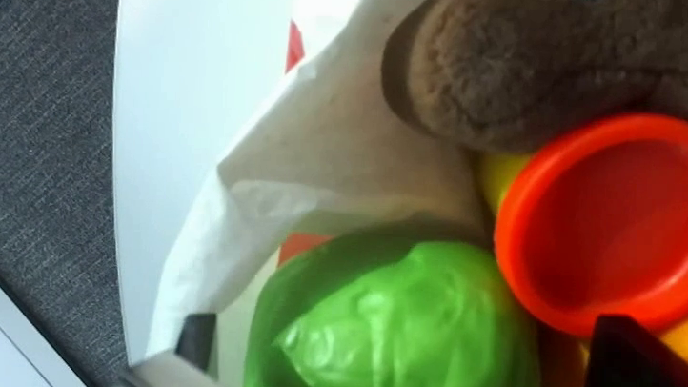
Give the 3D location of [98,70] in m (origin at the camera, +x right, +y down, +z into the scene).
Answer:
(-0.346, -0.174, 0.970)

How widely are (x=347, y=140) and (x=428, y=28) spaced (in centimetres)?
2.9

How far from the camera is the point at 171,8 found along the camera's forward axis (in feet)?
0.68

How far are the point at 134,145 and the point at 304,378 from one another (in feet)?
0.33

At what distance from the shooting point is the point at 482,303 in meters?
0.16

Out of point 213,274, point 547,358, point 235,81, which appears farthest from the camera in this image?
point 235,81

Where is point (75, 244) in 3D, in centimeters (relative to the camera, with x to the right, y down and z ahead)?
(-41.5, 7.8, 104.6)

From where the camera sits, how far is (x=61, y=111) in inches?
38.92

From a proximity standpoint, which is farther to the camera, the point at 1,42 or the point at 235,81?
the point at 1,42

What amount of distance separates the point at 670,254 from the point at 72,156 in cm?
97.1

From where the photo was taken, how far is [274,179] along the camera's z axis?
151mm

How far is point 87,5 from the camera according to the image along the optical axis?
947mm

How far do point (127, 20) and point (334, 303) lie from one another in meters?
0.11

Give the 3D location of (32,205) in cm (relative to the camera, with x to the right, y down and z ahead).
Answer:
(-47.6, 1.7, 103.1)

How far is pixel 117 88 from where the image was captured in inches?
8.44

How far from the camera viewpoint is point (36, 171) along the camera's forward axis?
3.329ft

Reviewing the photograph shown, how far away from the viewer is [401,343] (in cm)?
15.4

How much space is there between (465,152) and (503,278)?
3.2 cm

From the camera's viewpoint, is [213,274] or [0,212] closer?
[213,274]

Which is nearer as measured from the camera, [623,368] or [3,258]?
[623,368]

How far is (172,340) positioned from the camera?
0.16m

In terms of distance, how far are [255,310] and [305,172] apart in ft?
0.14

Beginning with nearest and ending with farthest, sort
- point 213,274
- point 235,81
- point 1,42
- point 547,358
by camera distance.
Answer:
point 213,274
point 547,358
point 235,81
point 1,42
